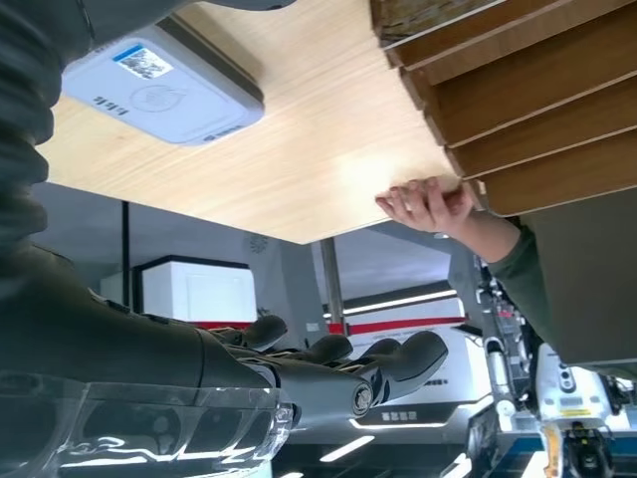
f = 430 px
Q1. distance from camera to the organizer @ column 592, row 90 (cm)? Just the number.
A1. 17.6

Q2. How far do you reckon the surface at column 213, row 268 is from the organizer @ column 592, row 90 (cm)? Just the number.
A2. 391.2

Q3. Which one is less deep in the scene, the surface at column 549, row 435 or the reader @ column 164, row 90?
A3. reader @ column 164, row 90

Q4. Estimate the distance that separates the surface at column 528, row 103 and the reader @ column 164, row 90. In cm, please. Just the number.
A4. 21.4

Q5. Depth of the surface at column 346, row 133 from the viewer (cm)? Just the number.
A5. 41.2

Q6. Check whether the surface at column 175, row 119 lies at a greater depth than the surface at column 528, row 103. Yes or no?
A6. Yes.

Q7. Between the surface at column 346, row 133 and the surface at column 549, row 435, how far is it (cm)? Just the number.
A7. 204.2

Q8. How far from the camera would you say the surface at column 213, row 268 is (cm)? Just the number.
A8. 392.6

